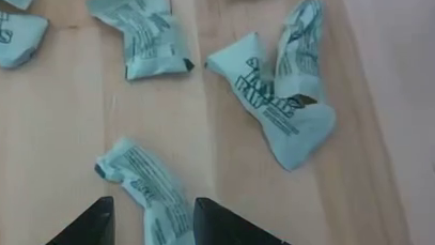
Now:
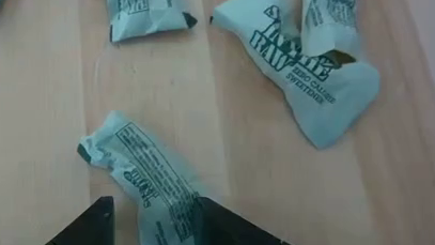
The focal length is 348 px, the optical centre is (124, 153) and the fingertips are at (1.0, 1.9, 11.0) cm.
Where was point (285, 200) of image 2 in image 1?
[260, 209]
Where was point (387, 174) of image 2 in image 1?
[339, 192]
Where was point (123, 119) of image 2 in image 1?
[130, 143]
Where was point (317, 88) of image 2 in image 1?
[285, 123]
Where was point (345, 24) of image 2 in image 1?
[309, 73]
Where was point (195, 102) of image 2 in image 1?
[190, 130]
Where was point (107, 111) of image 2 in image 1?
[119, 136]
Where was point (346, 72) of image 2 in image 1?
[308, 111]
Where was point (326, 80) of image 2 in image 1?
[292, 117]
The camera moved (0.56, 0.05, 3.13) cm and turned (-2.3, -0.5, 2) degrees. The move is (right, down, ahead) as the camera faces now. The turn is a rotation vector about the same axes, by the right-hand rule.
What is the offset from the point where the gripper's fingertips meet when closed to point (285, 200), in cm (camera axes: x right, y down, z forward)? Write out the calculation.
Match in image 1: (260, 209)
Lens distortion: small
Corrected for the turn = (260, 209) rotated by (2.3, 0.5, -2) degrees = (264, 190)
Parallax in x = 264 − 285 = -21 px
Pixels from centre = 264 − 124 = 140 px
Depth = (focal length × move right − pixels from centre × move ahead) ÷ parallax = (348 × 0.56 − 140 × 3.13) ÷ (-21) = (194.88 − 438.2) ÷ (-21) = -243.32 ÷ (-21) = 11.6 cm
Right of the camera = (x − centre x) × depth ÷ focal length = (285 − 124) × 11.6 ÷ 348 = 5.4 cm
Down from the camera = (y − centre y) × depth ÷ focal length = (200 − 153) × 11.6 ÷ 348 = 1.6 cm
Offset = (right, down, depth) − fingertips = (5.4, 1.6, 11.6) − (1.0, 1.9, 11.0) = (4.4, -0.3, 0.6) cm
Between the fingers? maybe
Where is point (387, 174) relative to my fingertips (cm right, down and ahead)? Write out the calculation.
Match in image 1: (339, 192)
Lens distortion: small
Corrected for the turn = (339, 192) rotated by (2.3, 0.5, -2) degrees = (343, 171)
Parallax in x = 343 − 387 = -44 px
Pixels from centre = 343 − 124 = 219 px
Depth = (focal length × move right − pixels from centre × move ahead) ÷ parallax = (348 × 0.56 − 219 × 3.13) ÷ (-44) = (194.88 − 685.47) ÷ (-44) = -490.59 ÷ (-44) = 11.1 cm
Right of the camera = (x − centre x) × depth ÷ focal length = (387 − 124) × 11.1 ÷ 348 = 8.4 cm
Down from the camera = (y − centre y) × depth ÷ focal length = (174 − 153) × 11.1 ÷ 348 = 0.7 cm
Offset = (right, down, depth) − fingertips = (8.4, 0.7, 11.1) − (1.0, 1.9, 11.0) = (7.4, -1.2, 0.1) cm
Between the fingers? no
